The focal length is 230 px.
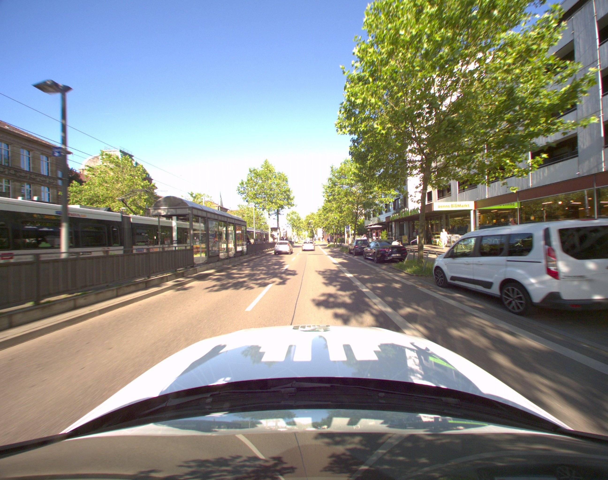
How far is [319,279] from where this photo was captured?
8.66m

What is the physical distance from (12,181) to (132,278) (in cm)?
4150

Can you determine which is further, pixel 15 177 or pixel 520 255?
pixel 15 177

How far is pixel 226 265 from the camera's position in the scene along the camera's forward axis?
12.5 metres

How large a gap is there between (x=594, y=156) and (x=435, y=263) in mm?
13940

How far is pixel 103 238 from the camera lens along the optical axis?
1540 cm

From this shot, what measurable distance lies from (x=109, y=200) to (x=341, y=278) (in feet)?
137

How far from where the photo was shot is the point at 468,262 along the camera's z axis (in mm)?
5892

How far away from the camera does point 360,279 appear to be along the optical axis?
28.3 ft

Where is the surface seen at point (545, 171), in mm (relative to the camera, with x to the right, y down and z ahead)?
(15961, -4433, 15305)

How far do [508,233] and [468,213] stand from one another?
22.3 metres

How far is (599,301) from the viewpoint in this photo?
3.72 m

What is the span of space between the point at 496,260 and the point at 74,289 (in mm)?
9133

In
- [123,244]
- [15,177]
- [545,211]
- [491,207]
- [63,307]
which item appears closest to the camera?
[63,307]

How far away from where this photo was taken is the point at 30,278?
4108mm

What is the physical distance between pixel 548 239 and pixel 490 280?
1448 mm

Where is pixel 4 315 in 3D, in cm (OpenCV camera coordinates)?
(-485, 122, 363)

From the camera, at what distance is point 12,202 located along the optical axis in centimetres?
909

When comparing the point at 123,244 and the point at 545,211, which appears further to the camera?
the point at 545,211

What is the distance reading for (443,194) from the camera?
29389 mm

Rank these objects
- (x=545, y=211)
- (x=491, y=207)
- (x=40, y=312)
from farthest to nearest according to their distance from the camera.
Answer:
(x=545, y=211) > (x=491, y=207) > (x=40, y=312)

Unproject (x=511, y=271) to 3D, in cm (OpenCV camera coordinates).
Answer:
(411, 66, 461)

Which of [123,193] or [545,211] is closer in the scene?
[545,211]
